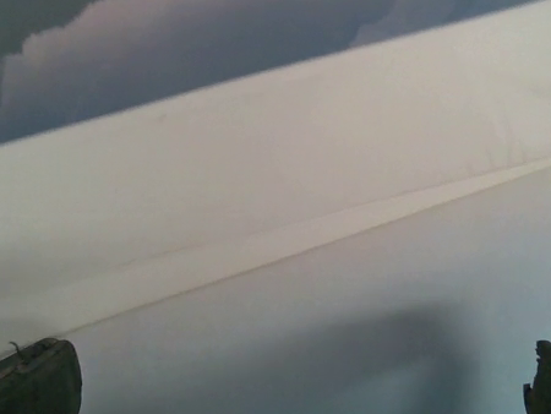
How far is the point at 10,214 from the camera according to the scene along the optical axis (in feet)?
0.388

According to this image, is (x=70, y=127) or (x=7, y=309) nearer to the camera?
(x=7, y=309)

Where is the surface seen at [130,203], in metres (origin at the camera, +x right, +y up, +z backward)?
(-0.036, 0.001, -0.120)

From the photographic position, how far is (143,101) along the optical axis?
128 mm

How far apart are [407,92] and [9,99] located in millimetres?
106

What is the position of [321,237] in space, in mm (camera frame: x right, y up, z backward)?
(12, -7, -119)

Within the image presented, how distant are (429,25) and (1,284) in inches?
5.14

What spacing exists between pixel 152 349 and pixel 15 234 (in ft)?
0.142

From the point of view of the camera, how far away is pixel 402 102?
5.16 inches

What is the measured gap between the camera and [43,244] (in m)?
0.116

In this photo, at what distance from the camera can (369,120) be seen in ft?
0.423

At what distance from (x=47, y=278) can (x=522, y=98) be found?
0.432ft

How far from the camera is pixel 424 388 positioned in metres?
0.110

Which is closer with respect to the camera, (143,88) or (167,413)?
(167,413)

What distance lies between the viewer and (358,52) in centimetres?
13.5

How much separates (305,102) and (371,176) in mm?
27

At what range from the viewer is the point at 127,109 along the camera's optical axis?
12.7 cm

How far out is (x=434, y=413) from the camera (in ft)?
0.356

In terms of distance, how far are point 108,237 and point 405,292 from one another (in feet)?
0.241

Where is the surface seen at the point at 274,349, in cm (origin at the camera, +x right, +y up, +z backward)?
(0.0, -3.3, -11.1)
